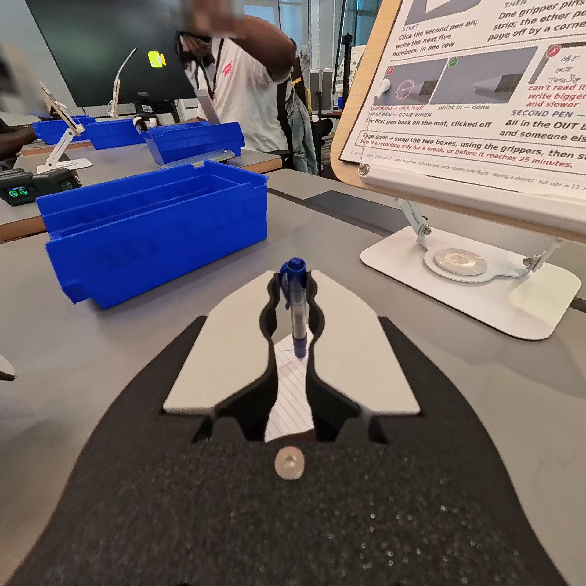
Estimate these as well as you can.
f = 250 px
The range from the camera to point (168, 112) is 3222 mm.
The range from the camera to point (440, 395) is 67 mm.
Point (83, 381) is at a depth of 237 mm.
Looking through the camera, point (260, 417) is about 76 mm away.
The distance from the camera to point (479, 330) is 254 mm.
Comparing point (408, 373) and point (462, 172), the smaller distance from the camera belongs to point (408, 373).
